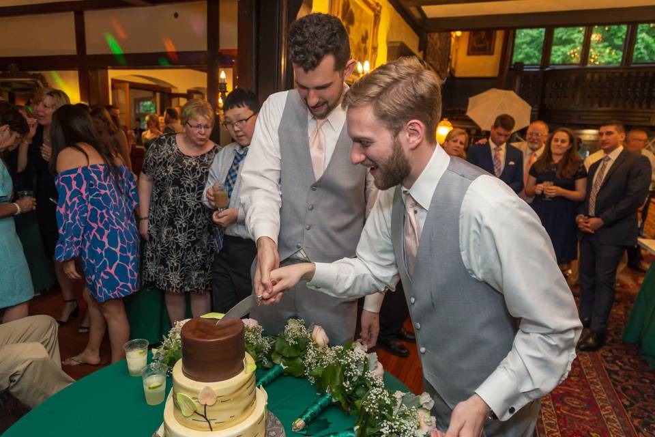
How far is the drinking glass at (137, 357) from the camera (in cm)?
151.2
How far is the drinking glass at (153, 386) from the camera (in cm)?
136.6
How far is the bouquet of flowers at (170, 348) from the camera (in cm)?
153.0
